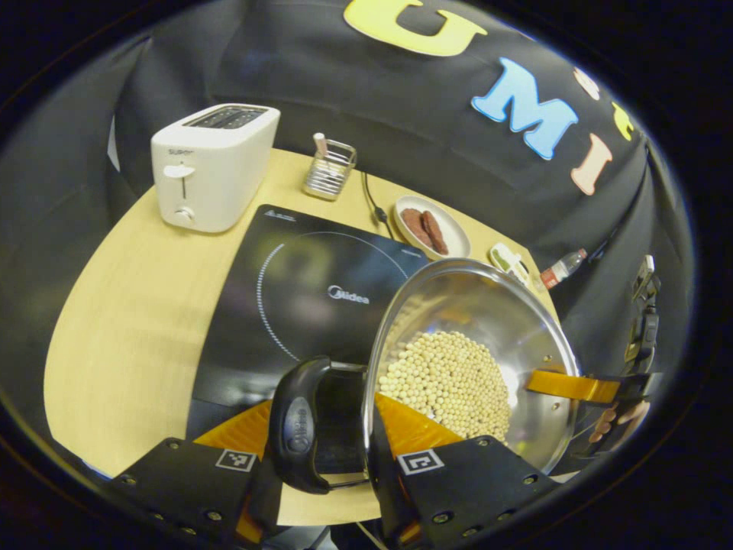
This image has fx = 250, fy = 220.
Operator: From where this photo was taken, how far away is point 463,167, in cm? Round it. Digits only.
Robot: 48
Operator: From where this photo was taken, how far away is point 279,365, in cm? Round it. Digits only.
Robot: 16
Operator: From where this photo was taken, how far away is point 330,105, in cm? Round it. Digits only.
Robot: 35
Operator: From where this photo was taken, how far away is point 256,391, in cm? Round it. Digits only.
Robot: 14
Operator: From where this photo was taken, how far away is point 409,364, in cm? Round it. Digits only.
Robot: 20
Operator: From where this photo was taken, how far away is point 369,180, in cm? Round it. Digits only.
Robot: 47
